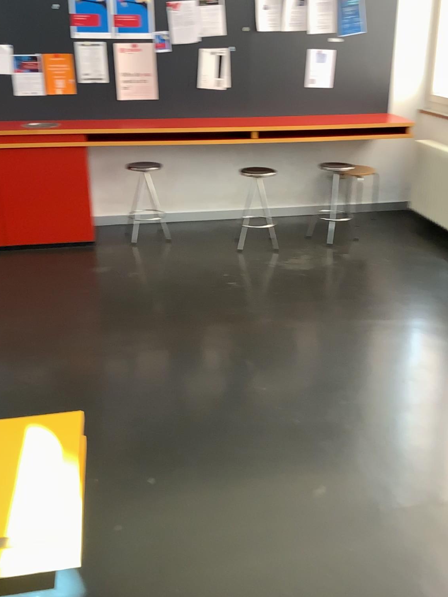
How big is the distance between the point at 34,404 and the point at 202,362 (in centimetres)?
83

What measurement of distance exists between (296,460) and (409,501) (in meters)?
0.44

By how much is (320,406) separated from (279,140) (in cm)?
267

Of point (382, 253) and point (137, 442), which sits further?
point (382, 253)

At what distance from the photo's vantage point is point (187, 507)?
2250 mm

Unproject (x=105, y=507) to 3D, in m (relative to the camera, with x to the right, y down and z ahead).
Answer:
(-0.41, 0.73, 2.26)

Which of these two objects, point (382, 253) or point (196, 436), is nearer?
point (196, 436)

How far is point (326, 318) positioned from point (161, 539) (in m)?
1.86

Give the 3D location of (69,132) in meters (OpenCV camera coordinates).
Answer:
(-1.13, -1.21, 4.56)

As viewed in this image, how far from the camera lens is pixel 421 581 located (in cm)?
195

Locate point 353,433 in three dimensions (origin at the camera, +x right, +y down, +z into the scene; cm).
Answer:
(54, 56, 263)

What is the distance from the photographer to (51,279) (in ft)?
13.8

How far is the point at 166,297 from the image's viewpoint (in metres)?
3.94

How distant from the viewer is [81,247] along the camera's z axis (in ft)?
15.9

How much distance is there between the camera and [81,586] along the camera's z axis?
76.8 inches

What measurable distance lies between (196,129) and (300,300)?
1.68 m

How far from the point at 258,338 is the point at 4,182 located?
2406 mm

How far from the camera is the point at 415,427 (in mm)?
2661

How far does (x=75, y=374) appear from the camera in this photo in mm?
3102

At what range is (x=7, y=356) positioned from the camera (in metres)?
3.26
